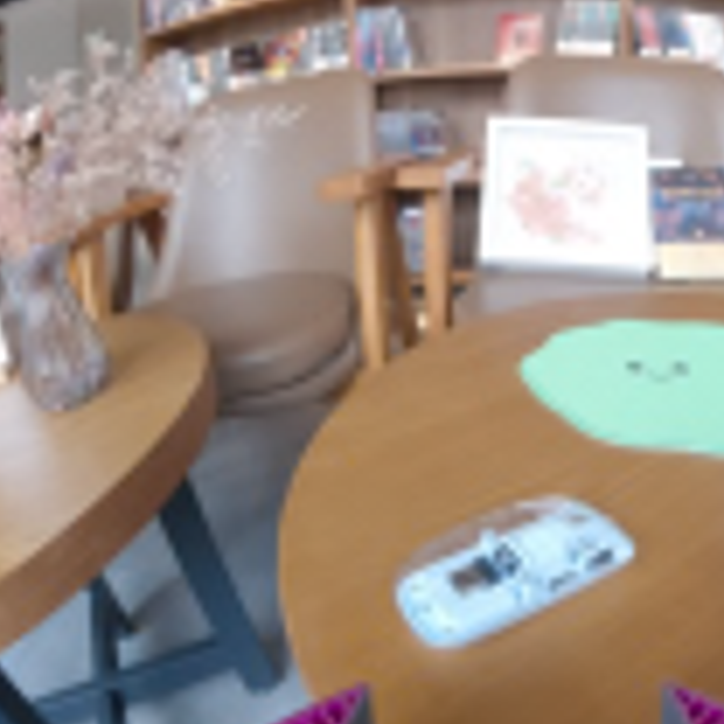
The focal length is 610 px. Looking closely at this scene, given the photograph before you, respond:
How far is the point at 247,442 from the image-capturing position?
5.014 ft

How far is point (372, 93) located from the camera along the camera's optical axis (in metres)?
1.156

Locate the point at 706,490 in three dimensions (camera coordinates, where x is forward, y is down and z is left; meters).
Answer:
(0.296, 0.069, -0.191)

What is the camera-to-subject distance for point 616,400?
1.296 feet

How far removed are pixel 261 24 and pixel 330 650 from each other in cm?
244.0

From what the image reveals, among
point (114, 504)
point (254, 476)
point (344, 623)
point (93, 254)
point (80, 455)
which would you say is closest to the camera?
point (344, 623)

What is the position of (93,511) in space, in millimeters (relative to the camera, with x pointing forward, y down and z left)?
(383, 91, 191)

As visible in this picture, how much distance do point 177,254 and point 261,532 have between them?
60.7cm

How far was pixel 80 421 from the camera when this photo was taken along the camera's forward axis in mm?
508

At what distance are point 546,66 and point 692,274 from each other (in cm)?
51.7

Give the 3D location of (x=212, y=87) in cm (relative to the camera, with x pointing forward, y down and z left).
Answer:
(211.1, -105.3, 62.8)

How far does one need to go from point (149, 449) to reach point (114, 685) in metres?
0.506

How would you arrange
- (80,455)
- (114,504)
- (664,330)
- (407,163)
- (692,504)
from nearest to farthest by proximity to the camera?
1. (692,504)
2. (114,504)
3. (80,455)
4. (664,330)
5. (407,163)

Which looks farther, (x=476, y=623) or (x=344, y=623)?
(x=344, y=623)

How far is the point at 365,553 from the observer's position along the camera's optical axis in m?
0.303

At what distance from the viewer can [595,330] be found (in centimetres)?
50.8

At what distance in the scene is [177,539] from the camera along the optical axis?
0.679 metres

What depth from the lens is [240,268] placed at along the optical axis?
124.2 cm

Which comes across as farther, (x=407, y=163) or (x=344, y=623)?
(x=407, y=163)

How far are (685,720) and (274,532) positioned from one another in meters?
1.128

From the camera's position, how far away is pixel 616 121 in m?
1.020

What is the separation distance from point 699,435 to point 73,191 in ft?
1.652

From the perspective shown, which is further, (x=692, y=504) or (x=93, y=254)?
(x=93, y=254)
